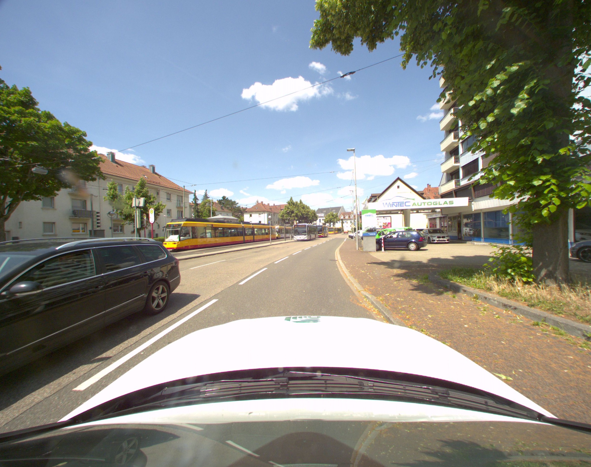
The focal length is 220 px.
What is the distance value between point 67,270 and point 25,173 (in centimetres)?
1940

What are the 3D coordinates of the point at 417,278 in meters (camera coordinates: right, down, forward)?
(3.56, 1.37, 6.69)

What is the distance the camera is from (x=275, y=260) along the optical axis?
1241 centimetres

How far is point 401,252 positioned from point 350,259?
453 centimetres

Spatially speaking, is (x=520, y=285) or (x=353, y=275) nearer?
(x=520, y=285)

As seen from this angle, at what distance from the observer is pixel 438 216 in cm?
3276

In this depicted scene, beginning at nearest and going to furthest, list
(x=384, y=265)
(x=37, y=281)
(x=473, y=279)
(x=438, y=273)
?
(x=37, y=281), (x=473, y=279), (x=438, y=273), (x=384, y=265)

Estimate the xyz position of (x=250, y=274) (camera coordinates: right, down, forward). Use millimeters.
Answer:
(-1831, 1557, 8220)

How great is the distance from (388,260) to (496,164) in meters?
7.54

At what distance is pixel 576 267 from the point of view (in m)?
7.55

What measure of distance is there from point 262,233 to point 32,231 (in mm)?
27337

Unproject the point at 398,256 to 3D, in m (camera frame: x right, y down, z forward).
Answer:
(5.60, 1.38, 12.51)

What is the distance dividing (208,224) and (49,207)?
17851 mm

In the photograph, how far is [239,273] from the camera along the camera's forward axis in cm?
859

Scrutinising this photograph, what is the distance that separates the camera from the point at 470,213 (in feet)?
74.7

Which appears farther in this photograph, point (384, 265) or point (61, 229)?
point (61, 229)

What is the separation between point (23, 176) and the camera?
14855mm

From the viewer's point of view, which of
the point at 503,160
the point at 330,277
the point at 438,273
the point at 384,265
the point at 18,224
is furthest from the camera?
the point at 18,224

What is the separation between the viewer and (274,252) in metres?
17.4

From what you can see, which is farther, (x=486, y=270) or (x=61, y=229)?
(x=61, y=229)

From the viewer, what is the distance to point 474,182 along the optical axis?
4350 mm

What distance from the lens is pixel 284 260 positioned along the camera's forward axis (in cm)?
1225

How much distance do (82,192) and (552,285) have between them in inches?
1582
